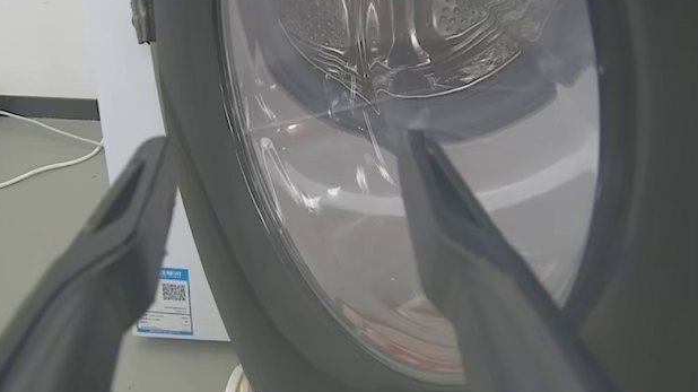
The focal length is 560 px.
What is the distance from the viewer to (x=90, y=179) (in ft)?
3.271

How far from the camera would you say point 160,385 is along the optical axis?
678 millimetres

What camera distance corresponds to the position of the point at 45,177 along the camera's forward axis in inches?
39.11

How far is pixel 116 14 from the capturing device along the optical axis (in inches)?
17.65

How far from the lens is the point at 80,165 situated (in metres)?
1.031

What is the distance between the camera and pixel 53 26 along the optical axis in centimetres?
104.3

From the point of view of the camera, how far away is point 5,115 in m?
1.145

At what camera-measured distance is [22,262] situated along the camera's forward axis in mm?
822

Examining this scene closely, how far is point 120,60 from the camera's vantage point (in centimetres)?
47.5
